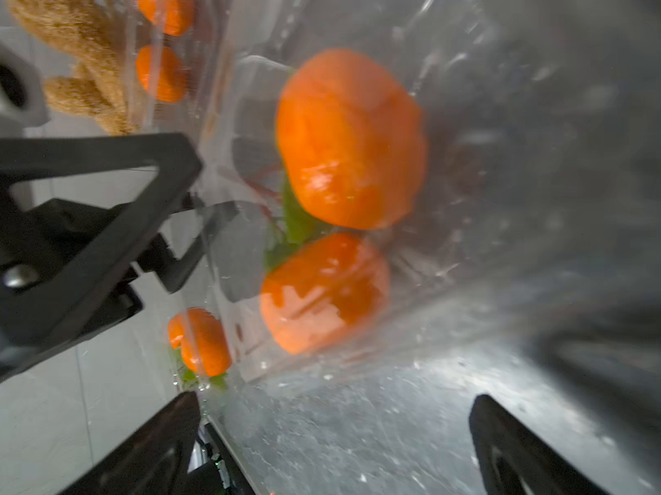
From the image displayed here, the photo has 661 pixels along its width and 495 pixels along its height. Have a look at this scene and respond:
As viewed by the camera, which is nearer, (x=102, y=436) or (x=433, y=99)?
(x=433, y=99)

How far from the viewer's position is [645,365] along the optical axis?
8.0 centimetres

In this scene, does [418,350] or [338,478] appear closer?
[418,350]

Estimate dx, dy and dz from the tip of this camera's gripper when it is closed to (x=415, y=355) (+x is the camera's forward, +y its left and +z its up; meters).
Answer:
(0.048, -0.041, -0.002)

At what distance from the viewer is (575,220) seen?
89 mm

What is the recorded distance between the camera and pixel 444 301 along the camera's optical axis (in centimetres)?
12.7

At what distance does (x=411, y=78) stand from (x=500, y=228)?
0.247ft

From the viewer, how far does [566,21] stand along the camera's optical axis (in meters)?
0.086

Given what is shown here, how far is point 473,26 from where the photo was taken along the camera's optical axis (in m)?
0.106

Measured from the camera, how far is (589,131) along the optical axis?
0.276 feet

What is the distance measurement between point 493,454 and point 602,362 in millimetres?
46

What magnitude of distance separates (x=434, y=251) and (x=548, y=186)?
0.049m

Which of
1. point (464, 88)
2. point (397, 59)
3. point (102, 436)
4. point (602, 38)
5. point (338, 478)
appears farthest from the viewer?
point (102, 436)

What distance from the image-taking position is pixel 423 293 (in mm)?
136

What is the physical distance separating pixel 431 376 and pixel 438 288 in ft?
0.140

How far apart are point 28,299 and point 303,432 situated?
0.218m

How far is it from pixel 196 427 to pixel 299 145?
95mm

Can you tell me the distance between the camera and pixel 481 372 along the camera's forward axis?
11.8 centimetres

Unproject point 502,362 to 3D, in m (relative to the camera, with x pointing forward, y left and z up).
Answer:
(0.111, -0.070, -0.044)

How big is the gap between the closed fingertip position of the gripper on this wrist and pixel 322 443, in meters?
0.157

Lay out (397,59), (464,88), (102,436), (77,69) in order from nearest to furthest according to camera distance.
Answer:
(464,88) → (397,59) → (77,69) → (102,436)

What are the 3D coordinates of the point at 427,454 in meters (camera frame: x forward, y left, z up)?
(0.144, -0.051, -0.102)

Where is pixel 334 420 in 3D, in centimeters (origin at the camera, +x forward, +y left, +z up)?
(20.4, -0.3, -11.9)

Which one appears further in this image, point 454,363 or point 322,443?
point 322,443

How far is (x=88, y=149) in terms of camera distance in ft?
0.320

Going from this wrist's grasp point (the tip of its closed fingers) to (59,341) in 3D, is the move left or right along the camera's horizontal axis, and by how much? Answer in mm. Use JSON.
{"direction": "left", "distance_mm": 89}

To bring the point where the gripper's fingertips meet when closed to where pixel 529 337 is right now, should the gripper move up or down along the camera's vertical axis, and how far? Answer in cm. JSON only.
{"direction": "up", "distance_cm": 1.9}
